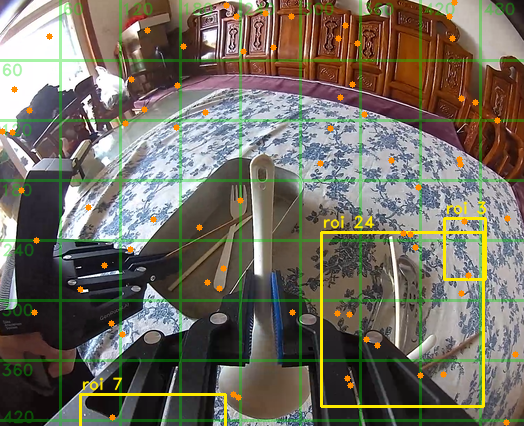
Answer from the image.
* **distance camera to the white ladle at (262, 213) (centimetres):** 12.0
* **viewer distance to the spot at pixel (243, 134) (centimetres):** 44.8
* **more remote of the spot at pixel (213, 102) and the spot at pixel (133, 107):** spot at pixel (133, 107)
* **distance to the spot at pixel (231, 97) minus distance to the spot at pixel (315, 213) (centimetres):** 34.0
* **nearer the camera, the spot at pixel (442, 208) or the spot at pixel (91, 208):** spot at pixel (442, 208)
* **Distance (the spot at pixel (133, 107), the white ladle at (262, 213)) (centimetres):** 182.3
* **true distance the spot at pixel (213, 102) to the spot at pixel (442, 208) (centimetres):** 67.6
